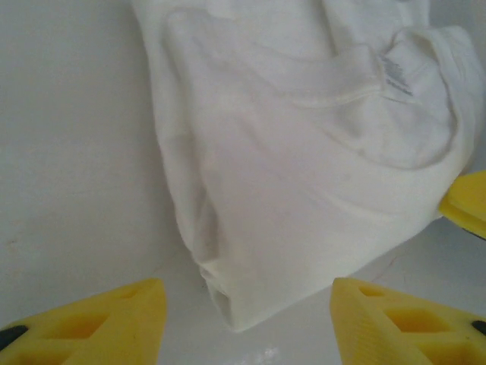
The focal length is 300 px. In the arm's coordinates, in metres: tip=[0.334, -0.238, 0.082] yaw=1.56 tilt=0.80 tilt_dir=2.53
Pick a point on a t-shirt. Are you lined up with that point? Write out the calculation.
T-shirt: pixel (304, 175)
Where the gripper would land if lowered straight down: (186, 274)
Error right in the picture ≈ 0.036 m
Error up in the picture ≈ 0.043 m
Picture right, in the arm's axes = (cos(yaw), sin(yaw)) = (cos(1.56), sin(1.56)) = (0.011, 1.000)
Picture up, in the arm's axes = (-sin(yaw), cos(yaw)) = (-1.000, 0.011)
Move = error right × picture right + error up × picture up = 0.036 × (0.011, 1.000) + 0.043 × (-1.000, 0.011) = (-0.043, 0.036) m
Goal = tip + move = (0.334, -0.238) + (-0.043, 0.036) = (0.291, -0.202) m
Distance to move = √((-0.043)² + 0.036²) = 0.056 m
Lined up (within 0.02 m)? 0.056 ≥ 0.02, so no
